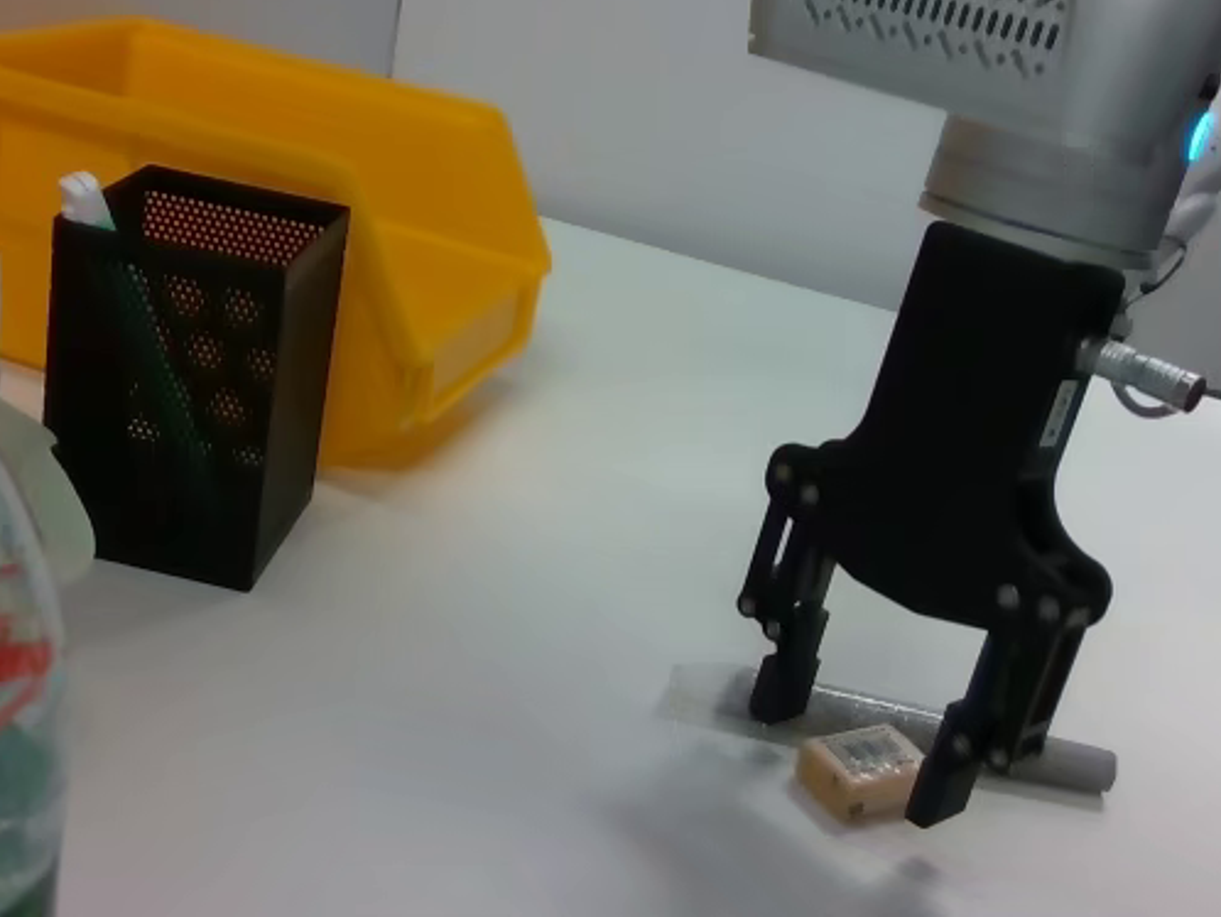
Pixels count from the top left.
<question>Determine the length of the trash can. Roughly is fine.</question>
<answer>That's around 5 in.</answer>
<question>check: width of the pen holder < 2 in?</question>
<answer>no</answer>
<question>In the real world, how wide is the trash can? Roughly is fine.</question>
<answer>I'd put it at 4 in.</answer>
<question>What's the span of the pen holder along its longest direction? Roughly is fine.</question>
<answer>I make the pen holder about 5 in.</answer>
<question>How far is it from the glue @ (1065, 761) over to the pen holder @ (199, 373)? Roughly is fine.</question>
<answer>~11 in</answer>
